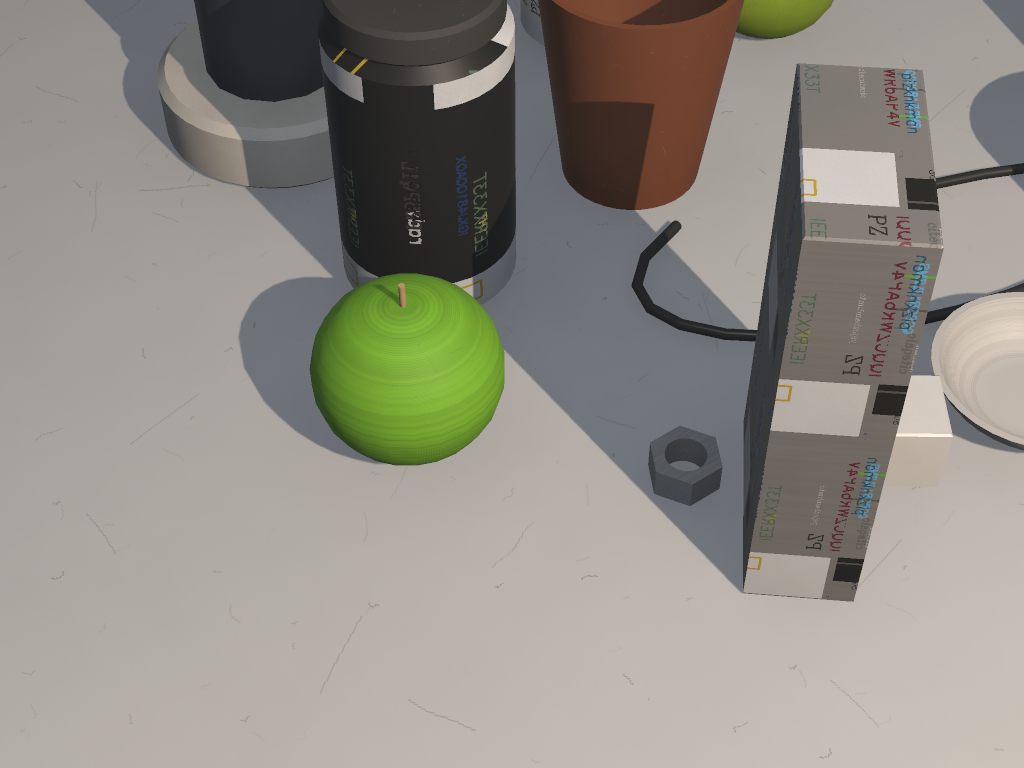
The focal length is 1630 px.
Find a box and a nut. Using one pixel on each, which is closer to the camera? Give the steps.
Box: pixel (837, 325), depth ≈ 49.3 cm
Nut: pixel (689, 451), depth ≈ 63.7 cm
Depths: 49.3 < 63.7
Closer: box
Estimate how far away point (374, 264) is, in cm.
67.4
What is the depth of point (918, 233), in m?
0.470
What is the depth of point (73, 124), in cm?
78.7
